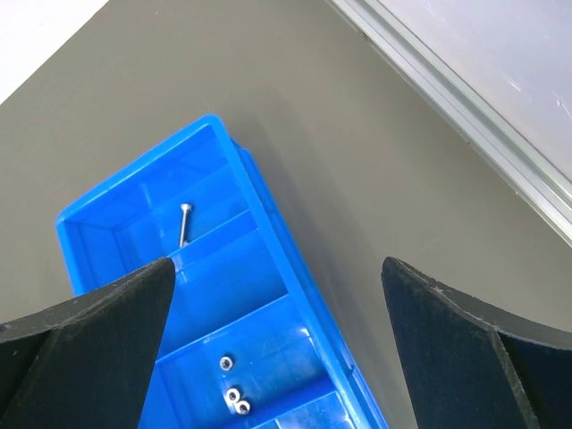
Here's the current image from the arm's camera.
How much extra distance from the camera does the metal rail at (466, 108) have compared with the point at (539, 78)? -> Around 2.0 in
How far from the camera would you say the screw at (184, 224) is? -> Around 15.3 in
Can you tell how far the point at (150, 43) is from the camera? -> Around 18.0 in
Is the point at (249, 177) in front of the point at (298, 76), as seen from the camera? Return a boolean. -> True
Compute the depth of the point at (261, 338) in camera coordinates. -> Around 13.7 in
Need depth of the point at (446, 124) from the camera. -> Around 13.2 in
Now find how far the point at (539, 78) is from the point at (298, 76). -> Around 8.8 in
